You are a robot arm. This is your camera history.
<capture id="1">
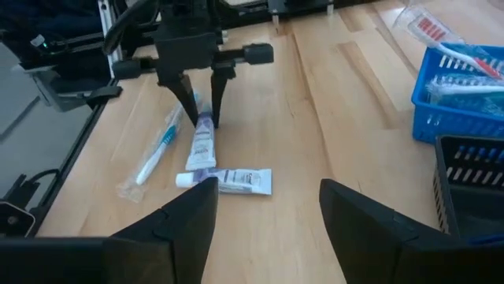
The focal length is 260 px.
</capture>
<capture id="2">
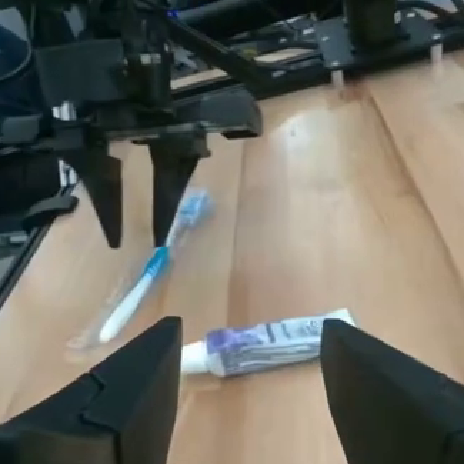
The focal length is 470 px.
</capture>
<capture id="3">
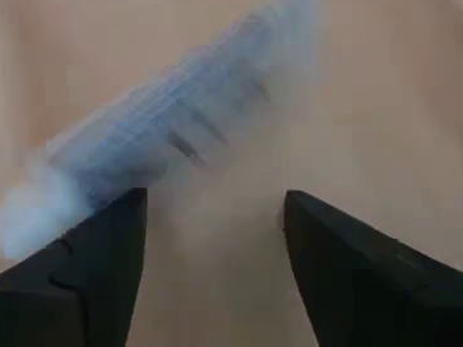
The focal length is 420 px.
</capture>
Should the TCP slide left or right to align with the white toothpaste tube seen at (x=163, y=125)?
left
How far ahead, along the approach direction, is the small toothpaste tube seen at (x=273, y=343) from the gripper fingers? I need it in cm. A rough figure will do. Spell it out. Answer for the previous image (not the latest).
twelve centimetres
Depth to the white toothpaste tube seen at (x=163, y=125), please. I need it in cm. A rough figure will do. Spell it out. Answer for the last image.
twelve centimetres
